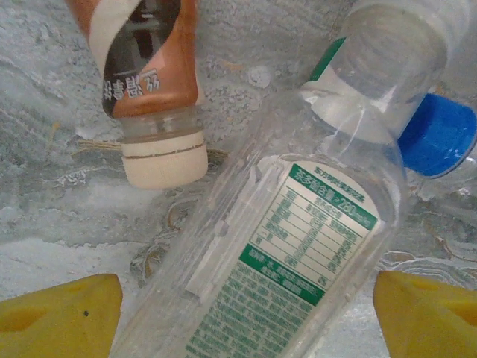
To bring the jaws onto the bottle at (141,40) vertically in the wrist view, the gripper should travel 7.2 cm up.
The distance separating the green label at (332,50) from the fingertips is 8.8 cm.
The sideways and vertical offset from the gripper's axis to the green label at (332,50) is 3.1 cm right and 6.8 cm up.
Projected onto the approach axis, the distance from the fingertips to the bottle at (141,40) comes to 3.1 cm.
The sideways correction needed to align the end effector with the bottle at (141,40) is 3.3 cm left.
